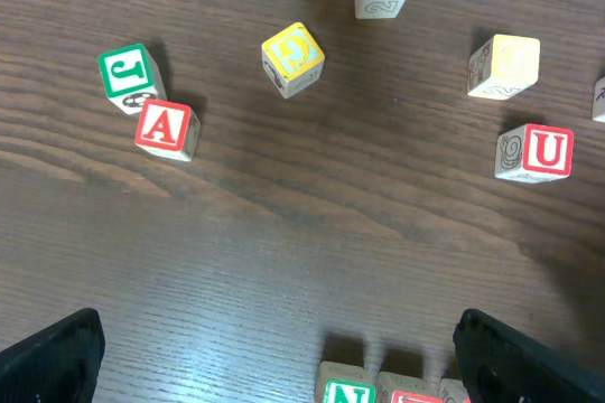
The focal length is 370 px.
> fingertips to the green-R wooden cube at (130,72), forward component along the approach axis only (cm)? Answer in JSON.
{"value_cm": 16.7}
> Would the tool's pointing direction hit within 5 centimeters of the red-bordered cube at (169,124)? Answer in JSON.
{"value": false}
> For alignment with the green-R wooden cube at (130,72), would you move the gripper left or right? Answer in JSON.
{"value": "left"}
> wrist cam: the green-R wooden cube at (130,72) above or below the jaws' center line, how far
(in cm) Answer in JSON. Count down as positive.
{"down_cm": -4.6}
